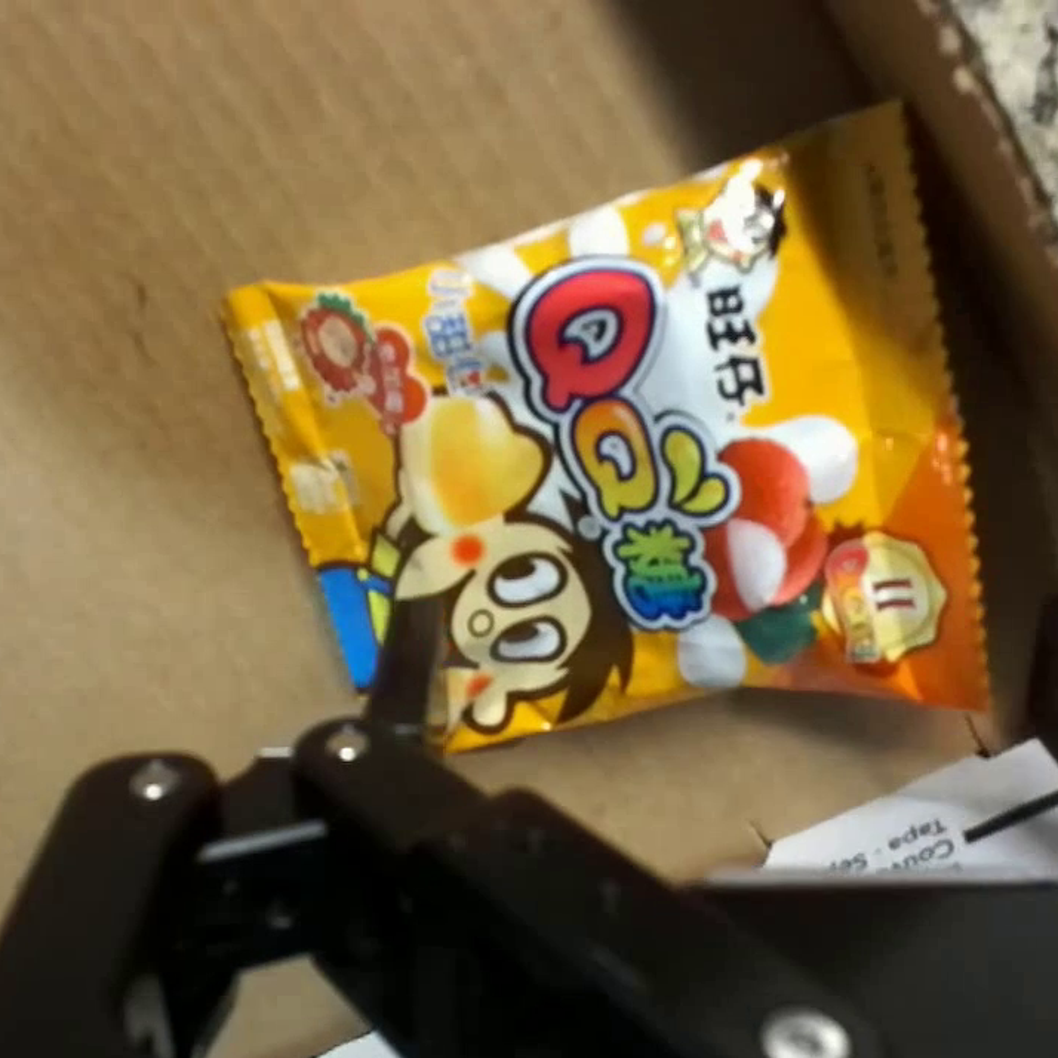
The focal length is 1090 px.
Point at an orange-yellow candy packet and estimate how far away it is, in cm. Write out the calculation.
Position in the image: (614, 420)
Edge pixels: (298, 526), (953, 404)
Apparent span = sqrt((953 - 298)^2 + (526 - 404)^2) = 666 px
Real span ≈ 11.2 cm
Distance from the camera = focal length * real span / apparent span = 1090 * 11.2 / 666 = 18.3 cm
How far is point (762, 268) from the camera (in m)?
0.16
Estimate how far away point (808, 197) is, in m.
0.16
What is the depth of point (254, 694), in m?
0.22
